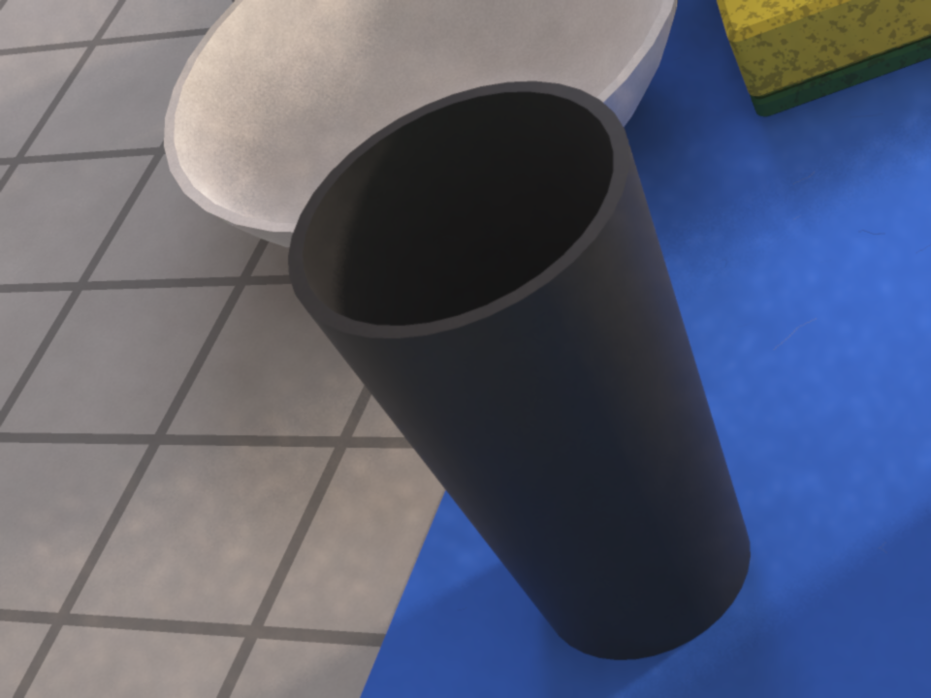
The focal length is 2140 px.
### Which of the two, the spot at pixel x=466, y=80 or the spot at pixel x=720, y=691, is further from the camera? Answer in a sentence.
I'd go with the spot at pixel x=466, y=80.

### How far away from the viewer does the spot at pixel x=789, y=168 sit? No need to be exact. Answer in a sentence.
It's 53 cm away.

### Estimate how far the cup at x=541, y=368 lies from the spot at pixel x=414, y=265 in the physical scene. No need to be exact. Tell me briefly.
approx 6 cm

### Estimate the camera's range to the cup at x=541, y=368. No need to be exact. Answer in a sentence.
I'd say 38 cm.

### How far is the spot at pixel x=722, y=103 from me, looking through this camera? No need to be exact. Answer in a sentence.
That's 56 cm.

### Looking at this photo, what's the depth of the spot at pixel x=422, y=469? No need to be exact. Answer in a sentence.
The spot at pixel x=422, y=469 sits about 51 cm away.

